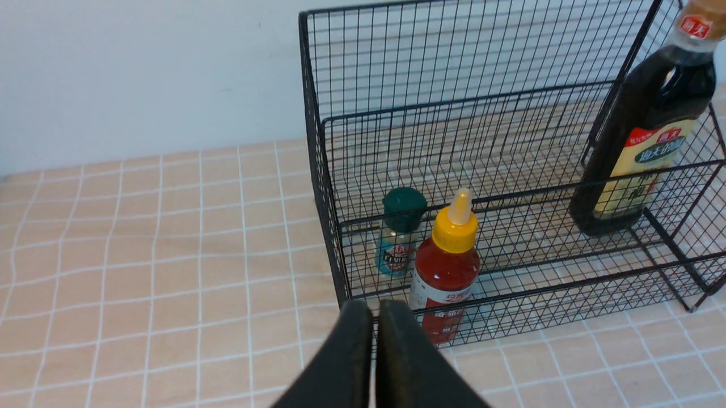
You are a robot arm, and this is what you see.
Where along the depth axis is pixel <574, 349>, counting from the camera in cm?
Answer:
Approximately 49.2 cm.
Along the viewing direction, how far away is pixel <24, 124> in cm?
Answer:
Approximately 57.8 cm.
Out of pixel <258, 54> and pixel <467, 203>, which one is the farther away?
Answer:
Pixel <258, 54>.
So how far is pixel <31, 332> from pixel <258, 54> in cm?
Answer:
Approximately 36.4 cm.
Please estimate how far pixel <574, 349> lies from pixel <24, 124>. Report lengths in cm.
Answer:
Approximately 63.2 cm.
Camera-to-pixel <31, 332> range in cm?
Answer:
Approximately 49.2 cm.
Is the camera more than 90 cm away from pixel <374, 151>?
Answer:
No.
